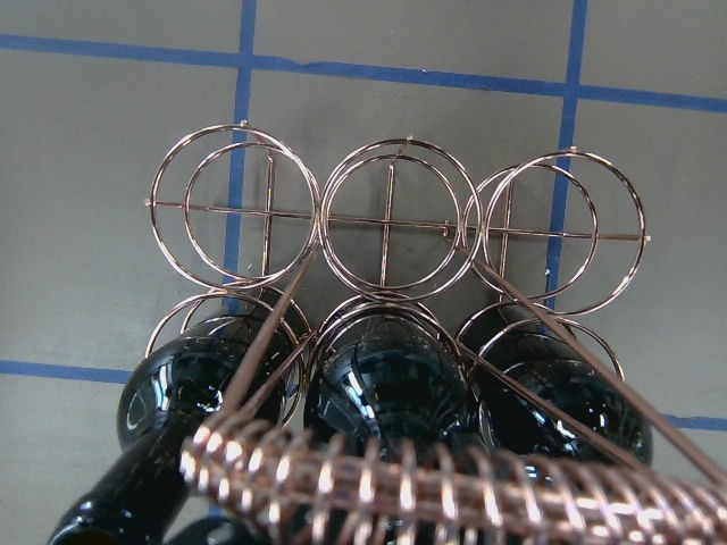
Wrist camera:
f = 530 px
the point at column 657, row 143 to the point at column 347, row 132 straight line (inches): 8.9
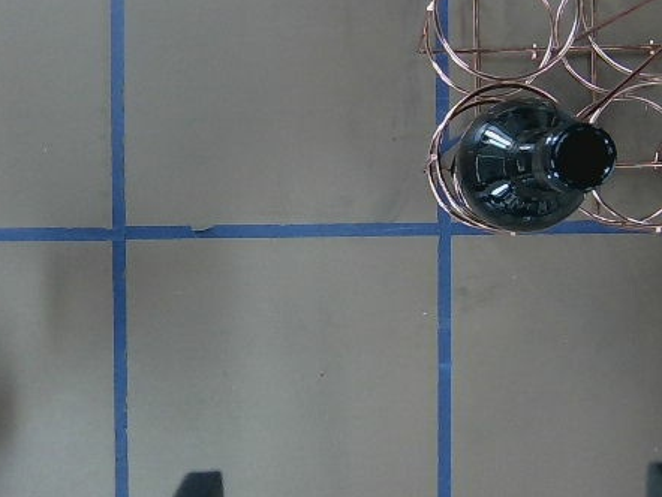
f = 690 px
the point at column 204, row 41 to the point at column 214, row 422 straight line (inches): 11.3
